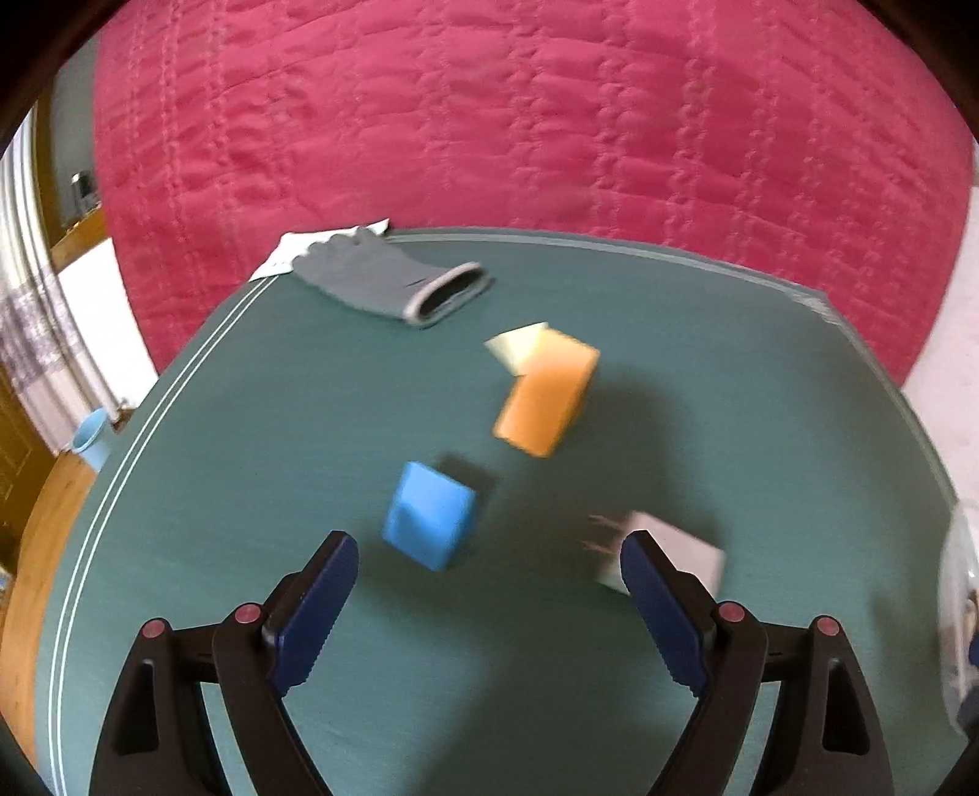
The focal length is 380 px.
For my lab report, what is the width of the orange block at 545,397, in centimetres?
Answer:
3.2 centimetres
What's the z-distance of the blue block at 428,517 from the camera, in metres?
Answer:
0.143 metres
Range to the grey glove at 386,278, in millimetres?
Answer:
278 millimetres
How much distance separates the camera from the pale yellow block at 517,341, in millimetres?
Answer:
219 millimetres
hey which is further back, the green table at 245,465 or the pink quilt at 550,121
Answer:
The pink quilt
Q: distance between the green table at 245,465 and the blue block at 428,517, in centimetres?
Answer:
11.7 centimetres
